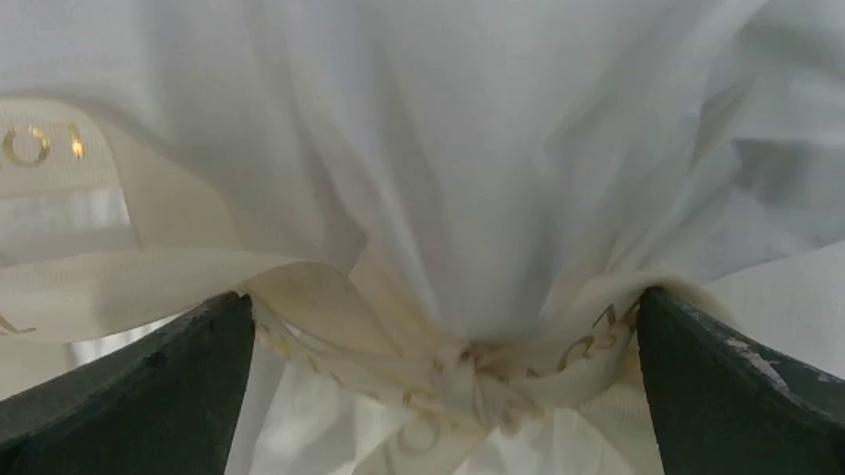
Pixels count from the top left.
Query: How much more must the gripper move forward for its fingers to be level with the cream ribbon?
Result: About 0.020 m
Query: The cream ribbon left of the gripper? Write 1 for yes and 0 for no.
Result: 1
